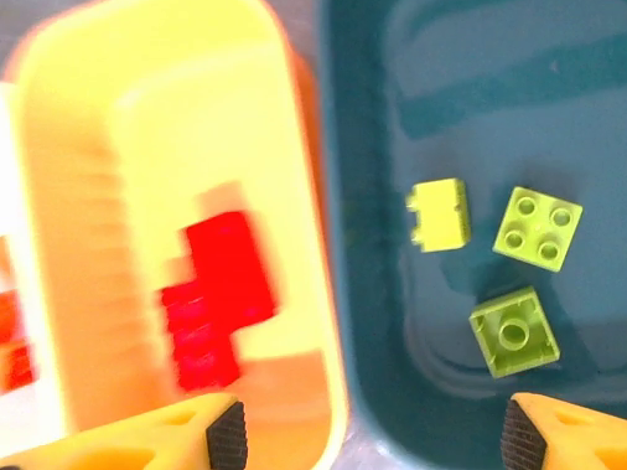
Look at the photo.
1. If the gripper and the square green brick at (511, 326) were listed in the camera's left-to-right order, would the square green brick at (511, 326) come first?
no
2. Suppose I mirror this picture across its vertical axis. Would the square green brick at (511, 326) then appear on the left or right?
left
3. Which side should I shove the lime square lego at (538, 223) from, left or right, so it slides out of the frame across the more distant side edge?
right
